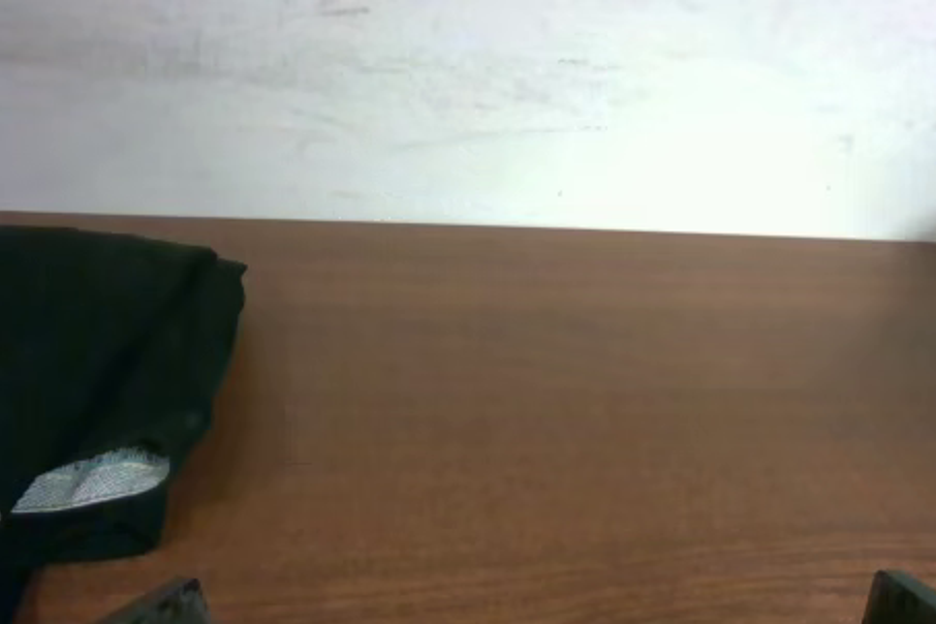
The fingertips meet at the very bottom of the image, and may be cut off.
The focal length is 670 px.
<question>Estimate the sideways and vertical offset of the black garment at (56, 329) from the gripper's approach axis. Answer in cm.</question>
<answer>23.1cm left; 4.8cm down</answer>
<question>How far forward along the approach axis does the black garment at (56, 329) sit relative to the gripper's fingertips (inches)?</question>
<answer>around 8.7in</answer>
